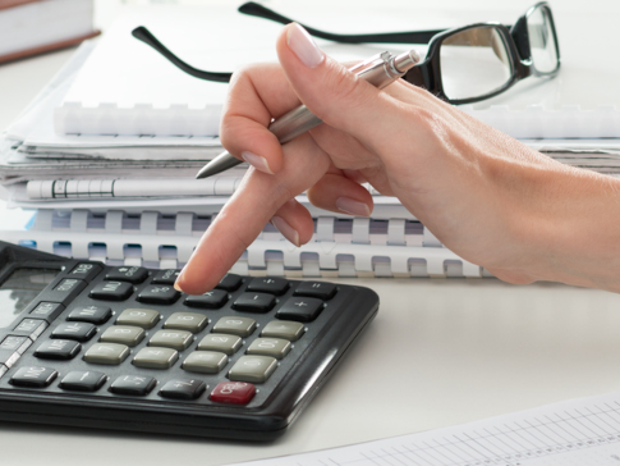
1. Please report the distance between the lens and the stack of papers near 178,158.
I'd estimate 49.3 centimetres.
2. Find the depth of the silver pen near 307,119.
The depth is 43.9 centimetres.
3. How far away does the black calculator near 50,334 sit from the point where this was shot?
Approximately 42.3 centimetres.
